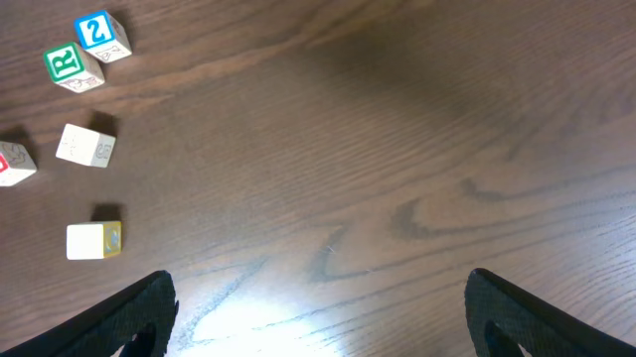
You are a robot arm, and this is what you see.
range to the point at 514,76: 32.9 centimeters.
range to the point at 551,138: 32.8 centimeters.
range to the point at 355,322: 31.2 centimeters.
range to the point at 235,301: 30.8 centimeters.
range to the point at 514,204: 32.3 centimeters.
range to the point at 360,285: 31.3 centimeters.
